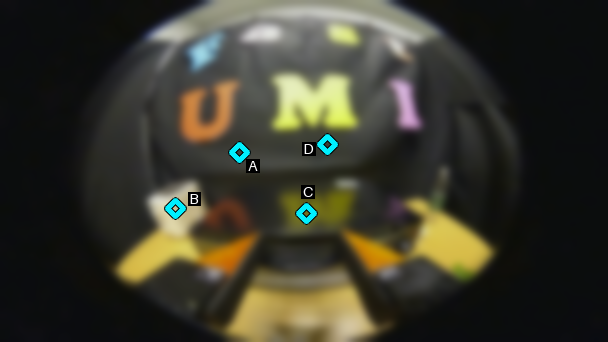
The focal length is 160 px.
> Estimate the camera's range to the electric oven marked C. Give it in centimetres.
Relative to the camera, the electric oven marked C sits at a depth of 19.3 centimetres.
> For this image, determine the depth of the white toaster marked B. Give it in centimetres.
Along the camera's viewing axis, the white toaster marked B is 30.2 centimetres out.
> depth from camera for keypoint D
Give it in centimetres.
From the lens, keypoint D is about 52.3 centimetres away.
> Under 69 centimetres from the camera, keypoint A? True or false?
True.
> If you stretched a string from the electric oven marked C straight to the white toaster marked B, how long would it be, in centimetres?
From the electric oven marked C to the white toaster marked B it is 37.8 centimetres.
